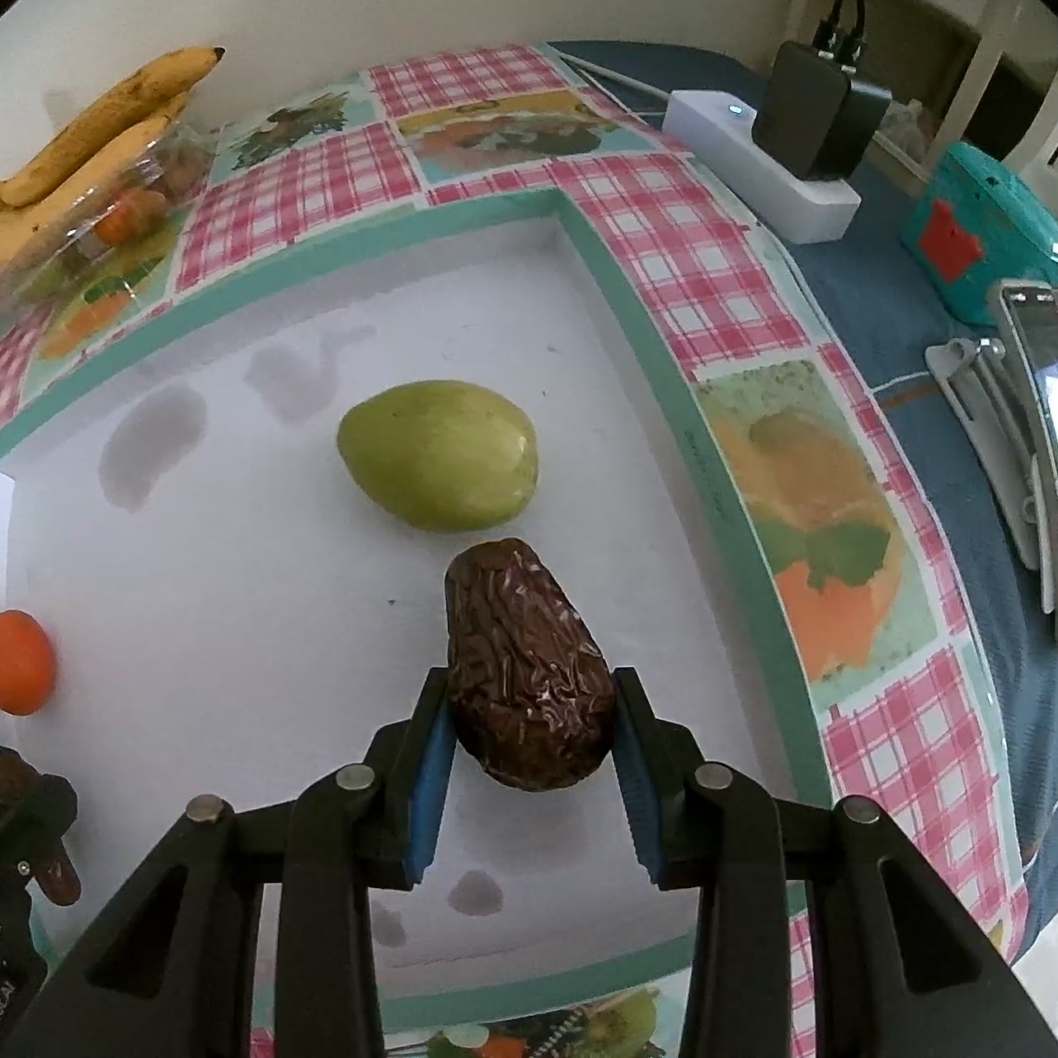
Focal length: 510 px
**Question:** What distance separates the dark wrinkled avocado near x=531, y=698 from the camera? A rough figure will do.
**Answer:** From where the picture was taken, the dark wrinkled avocado near x=531, y=698 is about 10 cm away.

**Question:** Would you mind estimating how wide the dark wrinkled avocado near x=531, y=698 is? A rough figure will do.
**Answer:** The dark wrinkled avocado near x=531, y=698 has a width of 3 cm.

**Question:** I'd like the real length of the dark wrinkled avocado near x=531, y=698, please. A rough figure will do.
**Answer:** From one end to the other, the dark wrinkled avocado near x=531, y=698 is roughly 5 cm.

